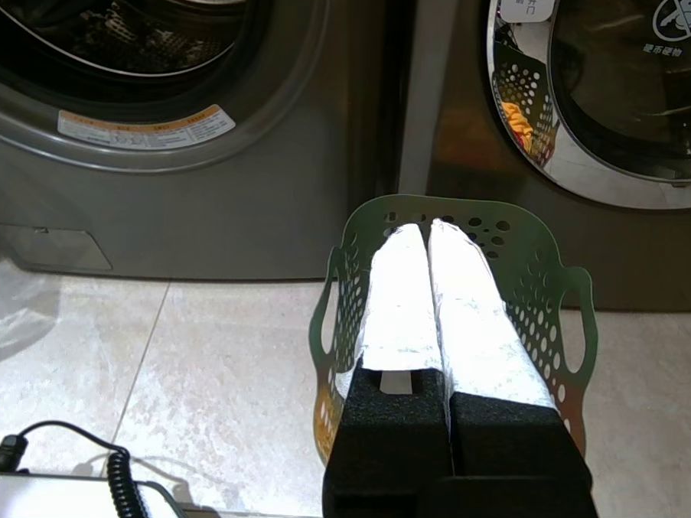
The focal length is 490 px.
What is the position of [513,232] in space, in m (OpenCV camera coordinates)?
(0.244, -0.039, 0.701)

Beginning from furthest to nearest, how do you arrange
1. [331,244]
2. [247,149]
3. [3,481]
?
[331,244] → [247,149] → [3,481]

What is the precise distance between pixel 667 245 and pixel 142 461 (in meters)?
0.89

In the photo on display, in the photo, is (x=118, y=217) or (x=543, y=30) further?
(x=118, y=217)

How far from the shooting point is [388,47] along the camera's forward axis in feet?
2.05

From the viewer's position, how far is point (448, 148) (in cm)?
68.1

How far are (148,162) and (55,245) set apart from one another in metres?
0.29

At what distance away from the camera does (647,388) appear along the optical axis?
830 mm

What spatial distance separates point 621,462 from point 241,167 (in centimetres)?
75.5

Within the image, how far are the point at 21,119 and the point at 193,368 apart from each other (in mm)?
453

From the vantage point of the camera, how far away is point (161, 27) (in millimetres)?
955

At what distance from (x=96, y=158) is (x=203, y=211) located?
0.17m

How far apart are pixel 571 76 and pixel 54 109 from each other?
2.259 ft

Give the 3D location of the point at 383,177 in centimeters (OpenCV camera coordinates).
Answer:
(6.3, -13.2, 79.7)

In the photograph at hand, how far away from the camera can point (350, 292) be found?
0.71m

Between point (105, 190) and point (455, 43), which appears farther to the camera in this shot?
point (105, 190)

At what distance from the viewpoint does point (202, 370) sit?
877mm

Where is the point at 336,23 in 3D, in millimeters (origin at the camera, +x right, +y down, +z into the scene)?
(-10, -275, 578)

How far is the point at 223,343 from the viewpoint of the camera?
0.91 meters

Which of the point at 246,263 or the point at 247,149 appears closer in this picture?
the point at 247,149

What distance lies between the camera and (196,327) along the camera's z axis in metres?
0.93

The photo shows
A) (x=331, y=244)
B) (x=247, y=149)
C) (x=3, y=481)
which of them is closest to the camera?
(x=3, y=481)

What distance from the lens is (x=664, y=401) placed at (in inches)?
32.05
